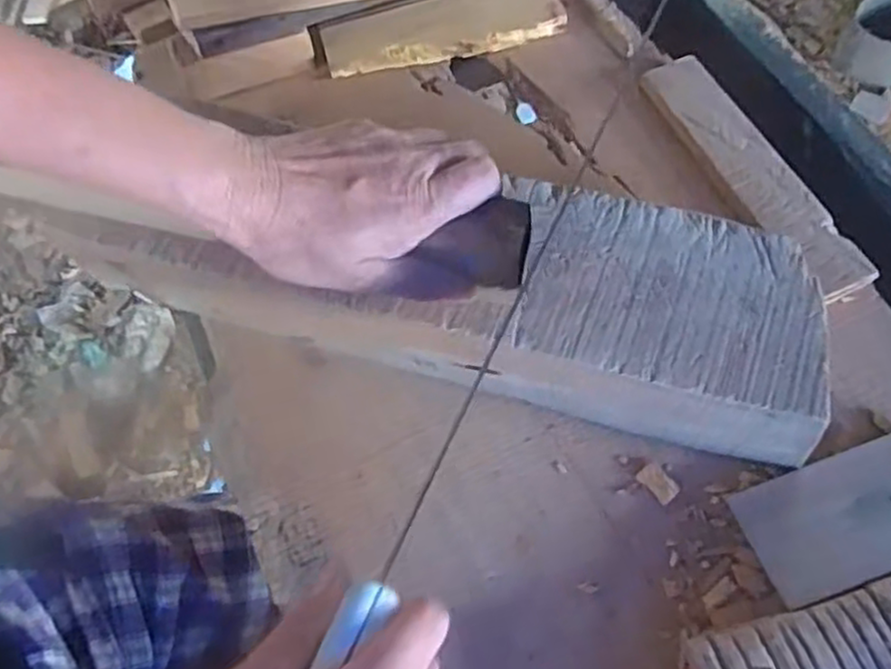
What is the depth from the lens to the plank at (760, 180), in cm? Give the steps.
Opposite edges: (657, 67), (854, 294)
Real size across the line of sight ≈ 21.3 cm
Apparent size = √((854 − 657)² + (294 − 67)²) = 301 px
Focal length ≈ 720 px
Distance = focal length × real size ÷ apparent size = 720 × 21.3 ÷ 301 = 51.0 cm
